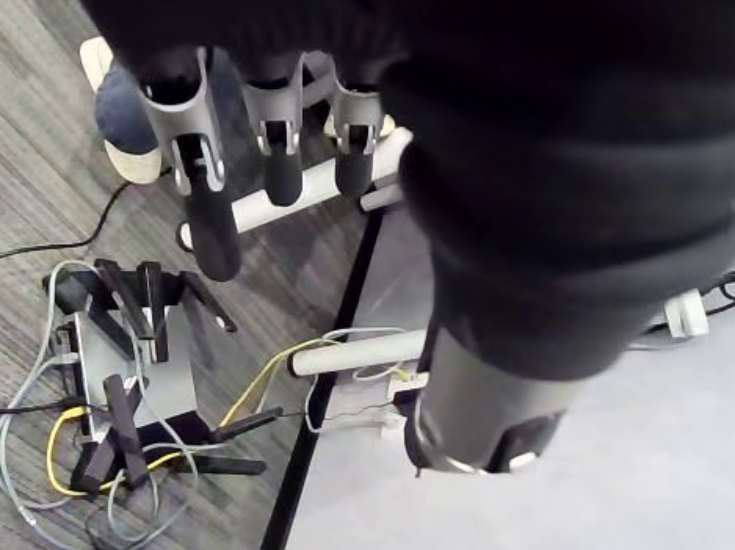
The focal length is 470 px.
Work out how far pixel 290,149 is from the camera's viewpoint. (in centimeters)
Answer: 15.1 cm
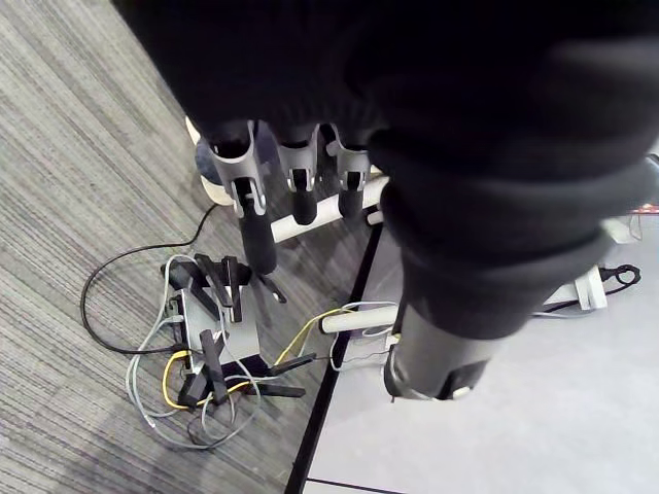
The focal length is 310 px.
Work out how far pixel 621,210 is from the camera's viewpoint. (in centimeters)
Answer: 4.9 cm
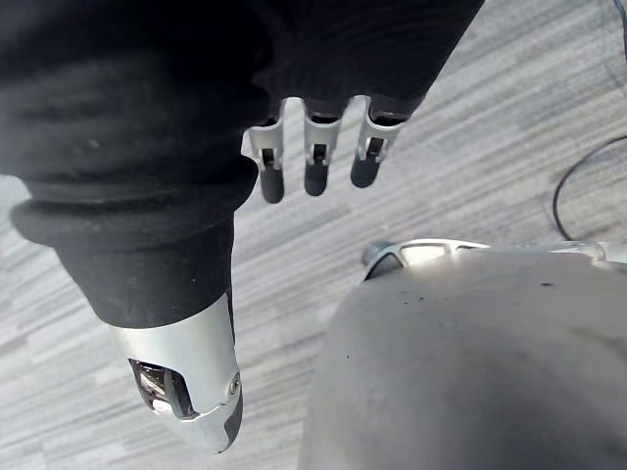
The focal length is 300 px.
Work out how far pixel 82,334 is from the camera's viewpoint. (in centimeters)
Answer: 77.2 cm
